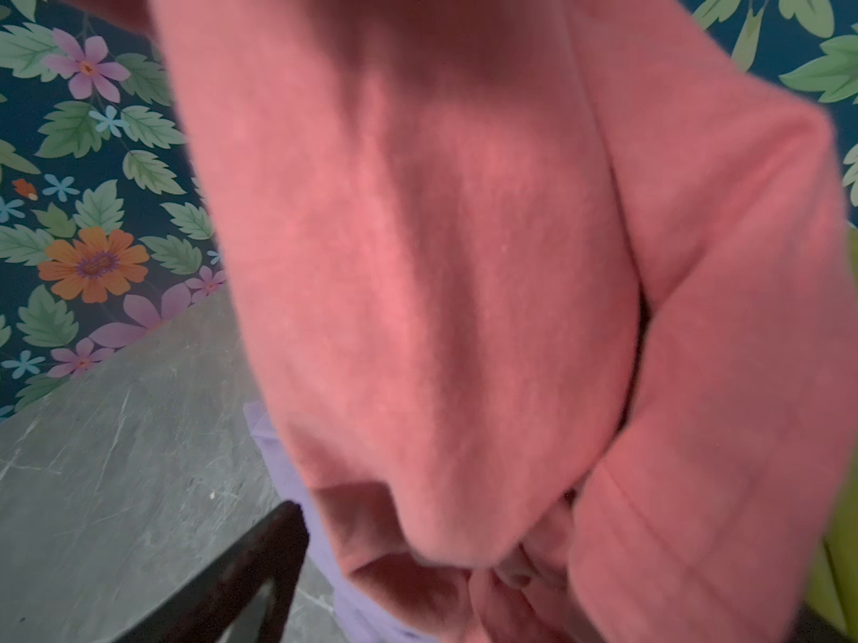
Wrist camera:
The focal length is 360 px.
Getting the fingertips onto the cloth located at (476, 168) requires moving 1 mm to the right, 81 mm up and 1 mm forward.
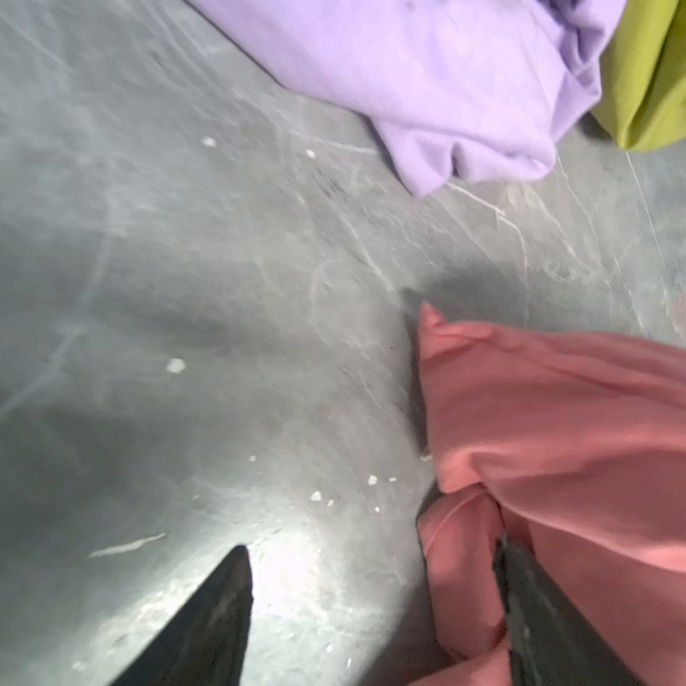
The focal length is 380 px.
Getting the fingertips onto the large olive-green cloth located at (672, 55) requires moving 178 mm to the right, 131 mm up and 216 mm forward.
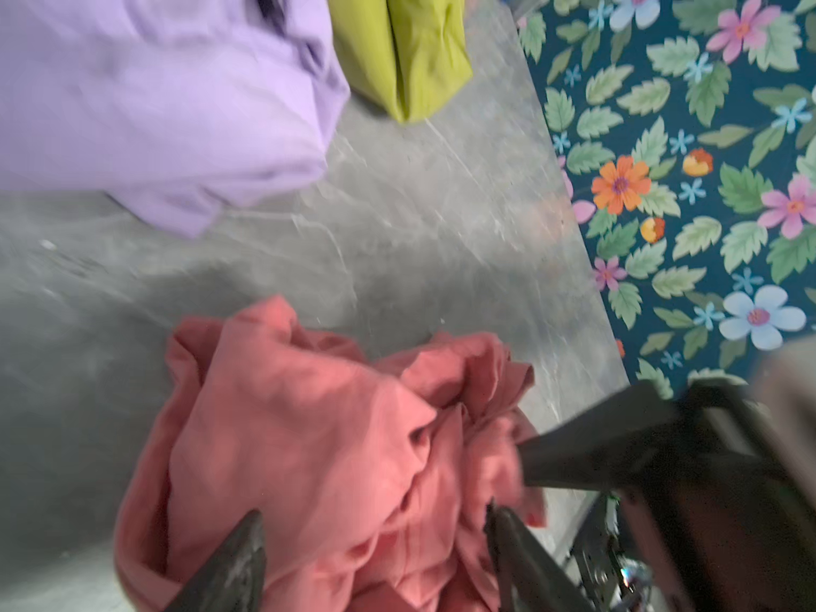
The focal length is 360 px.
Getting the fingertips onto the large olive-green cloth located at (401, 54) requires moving 15 mm to the right, 134 mm up and 242 mm forward.
